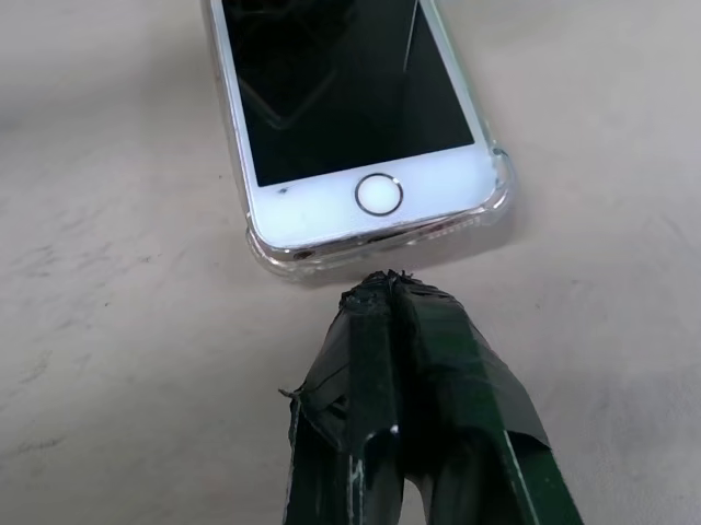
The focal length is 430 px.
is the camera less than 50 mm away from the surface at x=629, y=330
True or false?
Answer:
False
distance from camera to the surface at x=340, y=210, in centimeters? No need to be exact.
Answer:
10 cm
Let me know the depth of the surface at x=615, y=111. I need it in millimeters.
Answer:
116 mm
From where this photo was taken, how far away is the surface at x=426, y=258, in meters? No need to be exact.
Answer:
0.11 m
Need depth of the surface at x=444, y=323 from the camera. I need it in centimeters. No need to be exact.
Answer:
7 cm
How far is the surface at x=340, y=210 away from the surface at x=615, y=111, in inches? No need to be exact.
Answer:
3 in
